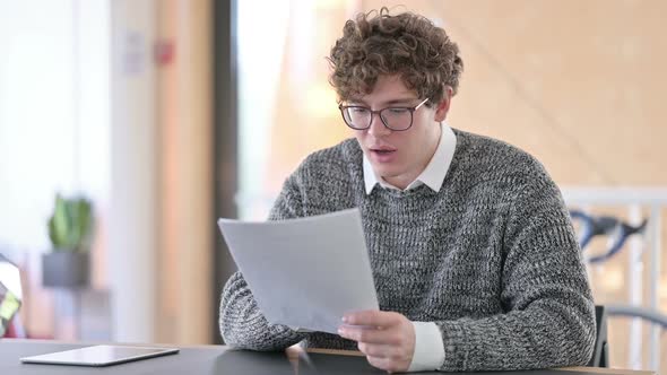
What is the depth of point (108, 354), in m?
4.044
